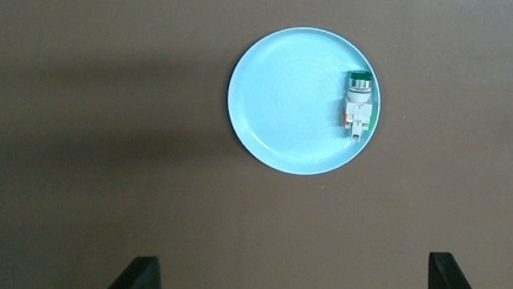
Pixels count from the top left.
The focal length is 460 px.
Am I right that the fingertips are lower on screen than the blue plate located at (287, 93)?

yes

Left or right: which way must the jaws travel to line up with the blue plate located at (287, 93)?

left

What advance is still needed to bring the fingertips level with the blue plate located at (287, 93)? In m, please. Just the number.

0.406

